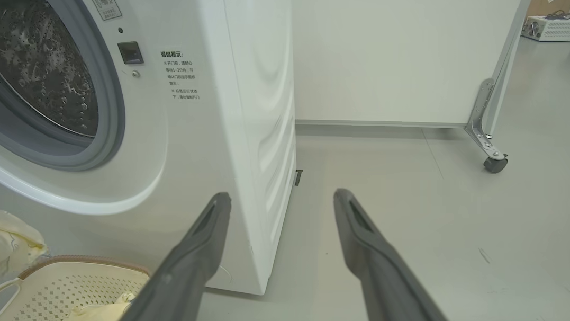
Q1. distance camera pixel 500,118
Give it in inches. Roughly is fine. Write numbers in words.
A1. forty-one inches

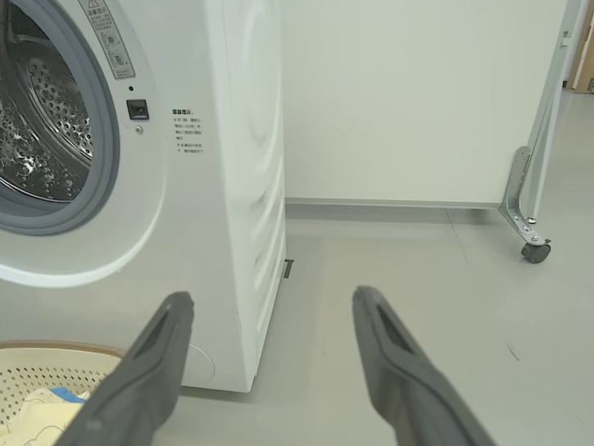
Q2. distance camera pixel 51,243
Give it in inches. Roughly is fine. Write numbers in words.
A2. twenty-two inches

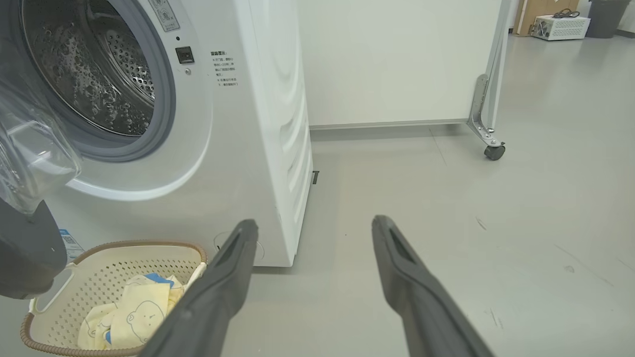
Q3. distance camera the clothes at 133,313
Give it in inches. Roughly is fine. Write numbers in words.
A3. nineteen inches

